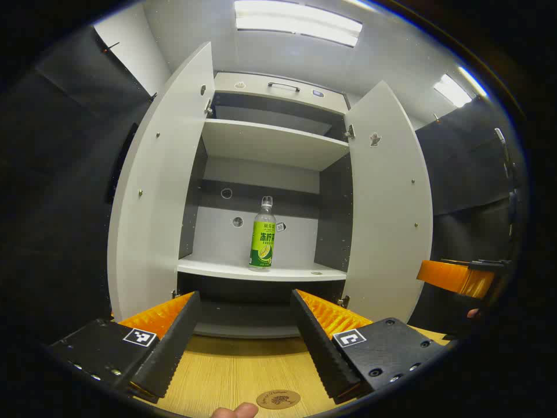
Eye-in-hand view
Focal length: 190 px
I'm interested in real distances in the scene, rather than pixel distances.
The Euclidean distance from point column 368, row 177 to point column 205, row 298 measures 70cm.
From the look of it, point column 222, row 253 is 64cm from the camera.
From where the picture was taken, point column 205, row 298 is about 58cm away.
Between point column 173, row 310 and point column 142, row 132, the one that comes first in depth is point column 173, row 310.
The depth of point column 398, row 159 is 34cm.
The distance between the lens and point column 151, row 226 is 22cm.
